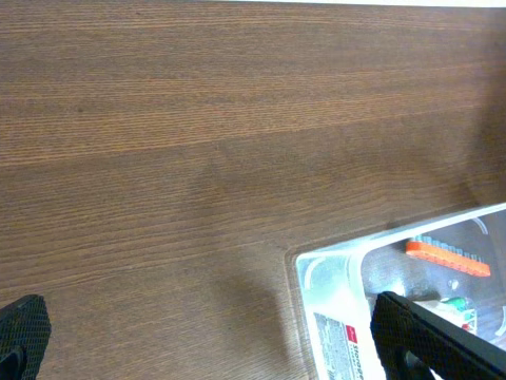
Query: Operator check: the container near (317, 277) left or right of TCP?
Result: right
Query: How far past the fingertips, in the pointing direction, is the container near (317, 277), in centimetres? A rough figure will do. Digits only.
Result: 17
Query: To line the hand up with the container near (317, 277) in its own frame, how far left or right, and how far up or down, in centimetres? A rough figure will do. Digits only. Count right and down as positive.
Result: 9, 13
